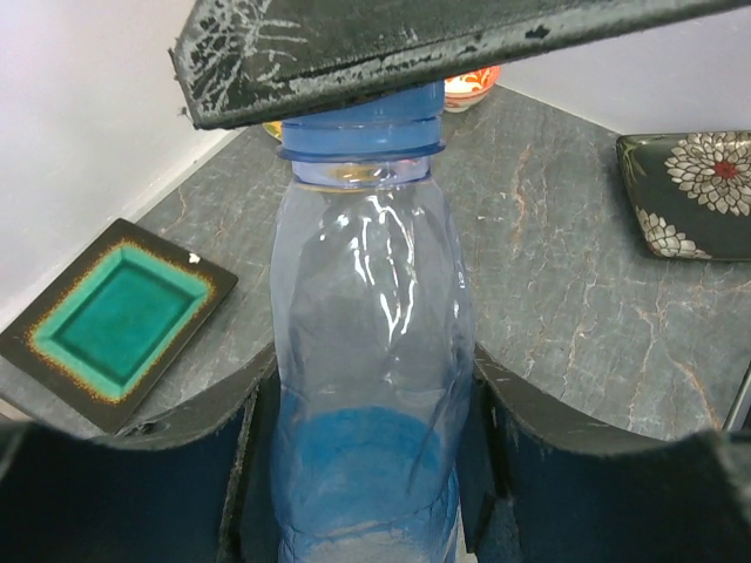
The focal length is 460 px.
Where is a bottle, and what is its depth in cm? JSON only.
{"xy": [373, 319], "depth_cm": 8.8}
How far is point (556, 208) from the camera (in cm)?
58.0
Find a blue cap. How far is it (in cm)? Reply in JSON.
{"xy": [397, 126], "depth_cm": 8.2}
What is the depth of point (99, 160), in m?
0.57
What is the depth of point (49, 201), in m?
0.55
